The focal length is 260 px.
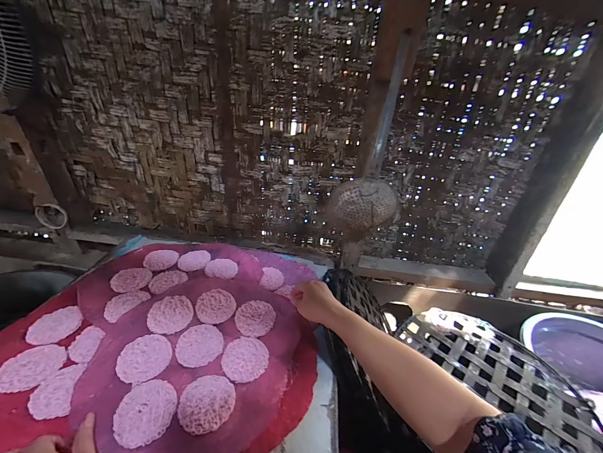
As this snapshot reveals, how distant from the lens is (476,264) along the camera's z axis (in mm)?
897

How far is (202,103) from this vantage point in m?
0.724

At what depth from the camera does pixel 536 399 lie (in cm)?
47.6

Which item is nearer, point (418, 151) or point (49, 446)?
point (49, 446)

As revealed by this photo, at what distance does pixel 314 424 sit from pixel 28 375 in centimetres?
44.8

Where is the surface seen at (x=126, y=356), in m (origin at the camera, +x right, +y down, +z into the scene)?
(-0.292, 0.215, 0.430)

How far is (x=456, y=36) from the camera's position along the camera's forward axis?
62.8 cm

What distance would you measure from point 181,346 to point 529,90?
38.83 inches

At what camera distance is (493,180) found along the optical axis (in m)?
0.769

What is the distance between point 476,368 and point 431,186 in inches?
19.91

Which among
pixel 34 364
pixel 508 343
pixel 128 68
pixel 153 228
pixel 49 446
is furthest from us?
pixel 153 228

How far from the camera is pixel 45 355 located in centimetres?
43.0

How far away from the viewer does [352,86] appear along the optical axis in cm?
68.1

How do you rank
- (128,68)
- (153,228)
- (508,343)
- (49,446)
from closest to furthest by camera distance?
(49,446) → (508,343) → (128,68) → (153,228)

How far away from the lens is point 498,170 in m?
0.751

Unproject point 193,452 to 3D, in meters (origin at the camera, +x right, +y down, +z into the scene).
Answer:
(-0.142, 0.298, 0.341)

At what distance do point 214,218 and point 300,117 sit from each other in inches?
18.13

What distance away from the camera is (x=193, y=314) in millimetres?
507

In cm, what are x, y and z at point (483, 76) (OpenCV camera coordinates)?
(45.8, -37.8, 65.2)

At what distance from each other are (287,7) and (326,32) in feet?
0.342

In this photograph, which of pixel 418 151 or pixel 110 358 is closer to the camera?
pixel 110 358

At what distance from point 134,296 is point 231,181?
1.449 ft
